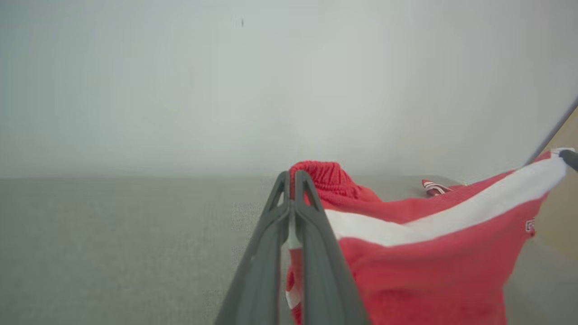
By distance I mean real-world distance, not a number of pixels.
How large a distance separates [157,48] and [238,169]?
299 millimetres

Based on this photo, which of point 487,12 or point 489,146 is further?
point 489,146

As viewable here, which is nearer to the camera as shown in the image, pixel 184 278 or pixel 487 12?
pixel 184 278

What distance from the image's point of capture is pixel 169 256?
0.766 ft

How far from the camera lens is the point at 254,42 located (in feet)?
1.406

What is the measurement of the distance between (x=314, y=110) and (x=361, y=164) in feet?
0.840

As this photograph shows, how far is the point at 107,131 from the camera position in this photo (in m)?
0.414

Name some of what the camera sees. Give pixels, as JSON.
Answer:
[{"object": "red cloth", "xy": [429, 252]}]

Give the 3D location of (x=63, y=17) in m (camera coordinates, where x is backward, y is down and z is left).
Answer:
(-0.315, -0.250, 0.365)

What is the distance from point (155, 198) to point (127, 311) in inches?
6.46

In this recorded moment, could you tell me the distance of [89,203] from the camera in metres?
0.274

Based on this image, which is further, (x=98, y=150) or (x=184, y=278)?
(x=98, y=150)

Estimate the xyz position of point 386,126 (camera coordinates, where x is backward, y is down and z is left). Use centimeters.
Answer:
(-65.0, -13.8, -28.9)

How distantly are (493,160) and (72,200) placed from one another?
1.411m

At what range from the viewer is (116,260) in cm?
21.5

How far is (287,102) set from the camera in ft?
1.679

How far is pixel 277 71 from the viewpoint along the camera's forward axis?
0.471 meters

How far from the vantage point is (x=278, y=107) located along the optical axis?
1.679 feet
